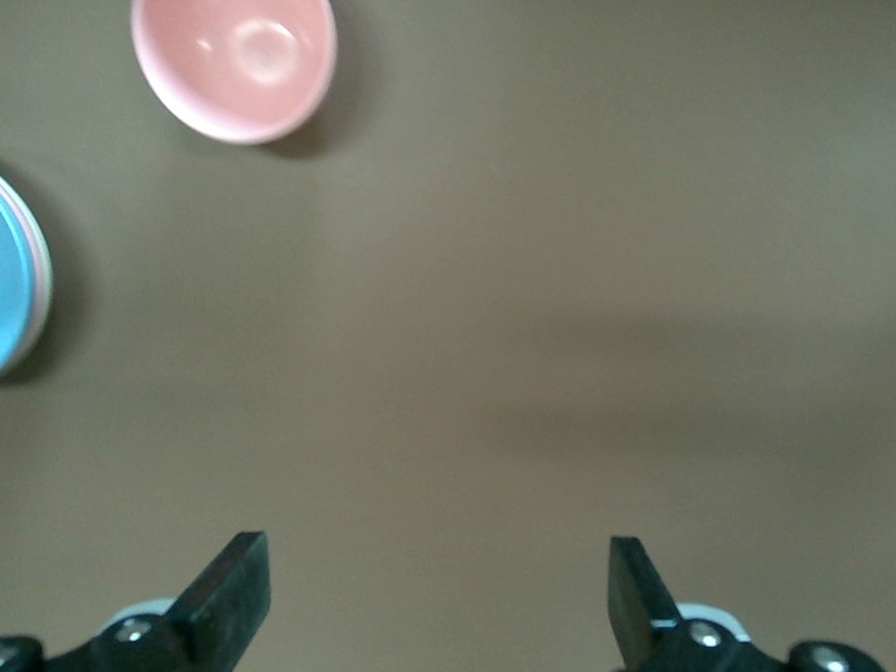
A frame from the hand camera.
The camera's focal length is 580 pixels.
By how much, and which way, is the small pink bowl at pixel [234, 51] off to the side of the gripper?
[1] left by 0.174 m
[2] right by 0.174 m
[1]
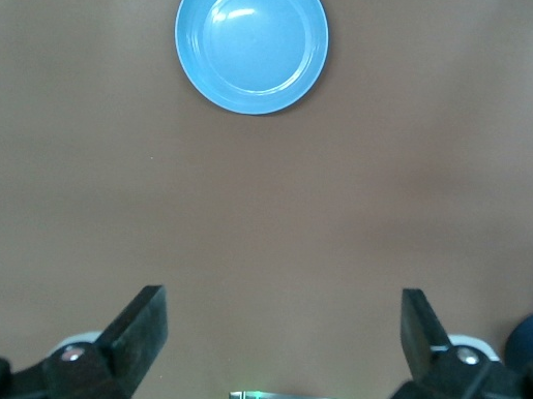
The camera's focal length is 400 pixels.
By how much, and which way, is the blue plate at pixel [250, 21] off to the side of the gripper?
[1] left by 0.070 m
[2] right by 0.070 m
[1]
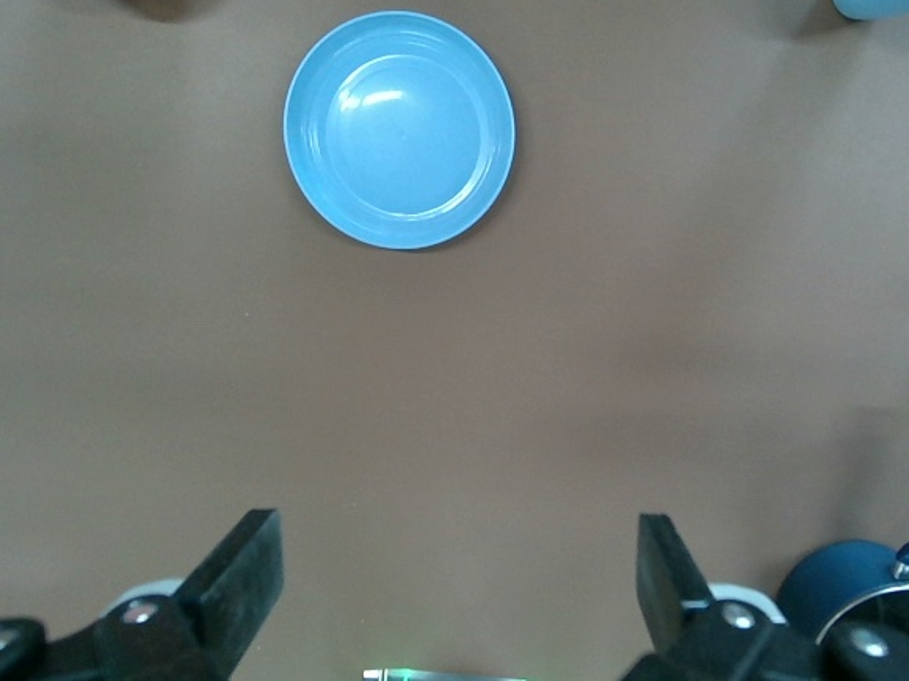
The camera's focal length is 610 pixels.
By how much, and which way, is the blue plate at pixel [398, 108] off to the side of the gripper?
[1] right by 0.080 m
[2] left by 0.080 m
[2]
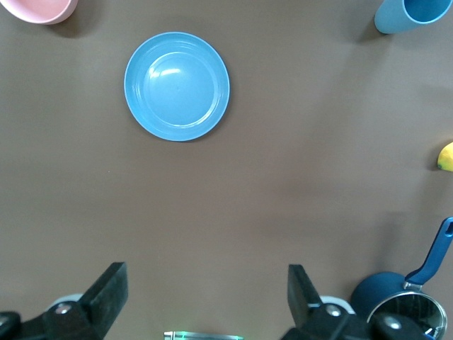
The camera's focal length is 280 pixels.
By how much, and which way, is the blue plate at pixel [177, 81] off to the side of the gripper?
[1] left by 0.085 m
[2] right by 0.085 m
[1]
